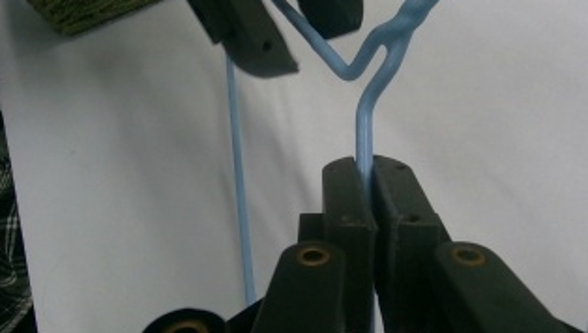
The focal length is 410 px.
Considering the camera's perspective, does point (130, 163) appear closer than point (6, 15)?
Yes

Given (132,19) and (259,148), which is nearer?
(259,148)

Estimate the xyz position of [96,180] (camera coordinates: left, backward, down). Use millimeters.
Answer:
(121, -259, 9)

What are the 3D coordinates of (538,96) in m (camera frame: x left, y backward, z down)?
(-0.146, -0.233, -0.042)

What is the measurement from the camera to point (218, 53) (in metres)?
0.290

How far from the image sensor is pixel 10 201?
0.343 metres

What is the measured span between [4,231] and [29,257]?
0.353 feet

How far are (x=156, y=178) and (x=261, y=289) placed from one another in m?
0.096

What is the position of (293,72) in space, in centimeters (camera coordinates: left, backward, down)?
(0.0, -12.5, -2.9)

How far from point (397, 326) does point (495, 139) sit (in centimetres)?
18.3

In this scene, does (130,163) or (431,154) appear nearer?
(431,154)

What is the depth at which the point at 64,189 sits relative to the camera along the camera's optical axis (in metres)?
0.260

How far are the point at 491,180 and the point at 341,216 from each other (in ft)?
0.548

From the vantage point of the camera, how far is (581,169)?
8.19 inches

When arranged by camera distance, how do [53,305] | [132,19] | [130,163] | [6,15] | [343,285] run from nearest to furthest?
[343,285] < [53,305] < [130,163] < [132,19] < [6,15]

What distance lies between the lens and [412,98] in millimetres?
247

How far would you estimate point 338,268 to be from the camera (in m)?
0.068

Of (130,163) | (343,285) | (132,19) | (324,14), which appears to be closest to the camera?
(343,285)

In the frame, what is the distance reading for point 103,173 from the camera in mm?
261

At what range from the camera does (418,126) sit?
23.8cm

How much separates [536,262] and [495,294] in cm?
16.2

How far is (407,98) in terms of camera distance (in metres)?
0.248

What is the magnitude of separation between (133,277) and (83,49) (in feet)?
0.602
